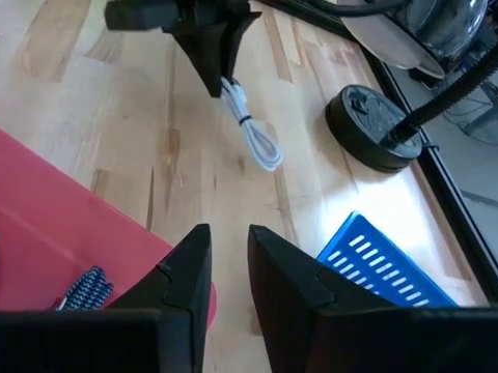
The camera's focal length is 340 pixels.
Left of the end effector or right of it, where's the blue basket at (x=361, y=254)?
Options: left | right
right
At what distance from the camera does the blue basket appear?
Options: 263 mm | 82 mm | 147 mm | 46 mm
263 mm
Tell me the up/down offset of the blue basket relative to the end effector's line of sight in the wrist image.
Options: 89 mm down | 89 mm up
89 mm down
